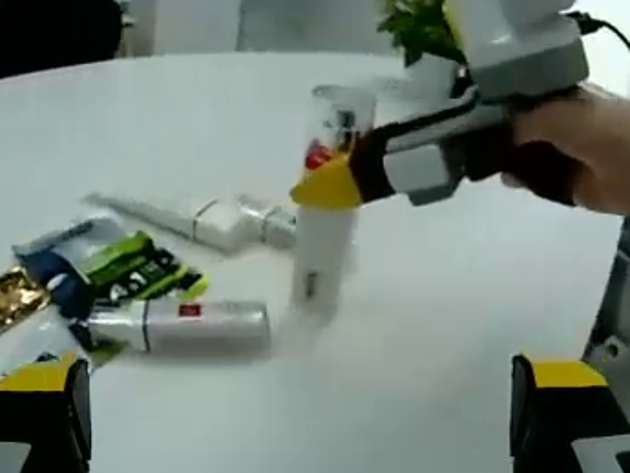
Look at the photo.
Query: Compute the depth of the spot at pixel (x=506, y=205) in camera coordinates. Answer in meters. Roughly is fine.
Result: 0.52 m
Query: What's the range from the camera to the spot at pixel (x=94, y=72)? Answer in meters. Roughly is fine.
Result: 0.79 m
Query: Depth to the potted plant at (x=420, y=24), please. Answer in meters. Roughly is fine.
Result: 0.85 m
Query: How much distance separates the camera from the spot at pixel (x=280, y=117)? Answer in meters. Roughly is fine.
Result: 0.66 m
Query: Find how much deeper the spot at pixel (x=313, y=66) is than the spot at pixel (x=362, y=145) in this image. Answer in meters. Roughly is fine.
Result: 0.89 m
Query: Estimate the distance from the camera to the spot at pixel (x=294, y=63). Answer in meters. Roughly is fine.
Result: 1.12 m
